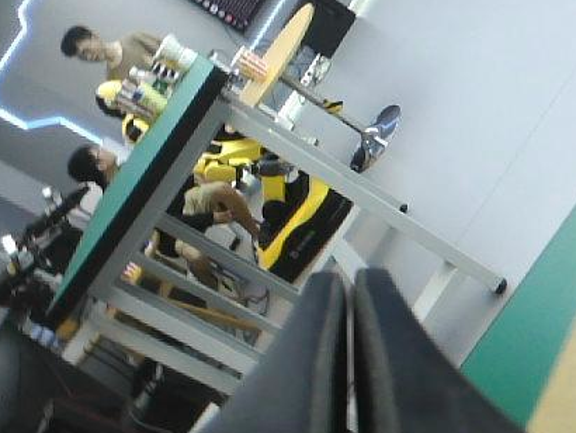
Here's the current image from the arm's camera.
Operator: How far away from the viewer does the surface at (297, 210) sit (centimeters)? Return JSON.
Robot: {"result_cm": 367.8}
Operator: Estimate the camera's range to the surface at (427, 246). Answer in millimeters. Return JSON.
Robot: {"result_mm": 2090}
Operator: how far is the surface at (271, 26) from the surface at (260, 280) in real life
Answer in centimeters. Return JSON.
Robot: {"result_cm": 327.3}
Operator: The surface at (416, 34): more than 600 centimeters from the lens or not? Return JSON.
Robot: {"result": false}
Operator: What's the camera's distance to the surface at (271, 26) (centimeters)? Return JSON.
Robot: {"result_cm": 570.7}
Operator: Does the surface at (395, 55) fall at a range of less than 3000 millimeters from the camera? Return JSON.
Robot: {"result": false}
